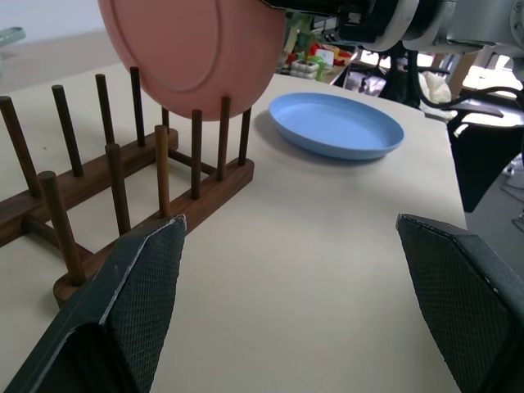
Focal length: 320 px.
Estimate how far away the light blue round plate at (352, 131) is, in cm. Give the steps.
Real size ≈ 19.2 cm
Opposite edges: (269, 112), (400, 142)
Size in pixels = √((400 − 269)² + (142 − 112)²) = 134 px
Distance = focal length × real size ÷ size in pixels = 320 × 19.2 ÷ 134 = 45.9 cm
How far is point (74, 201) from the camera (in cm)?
26.7
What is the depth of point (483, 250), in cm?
7.0
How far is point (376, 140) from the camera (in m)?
0.478
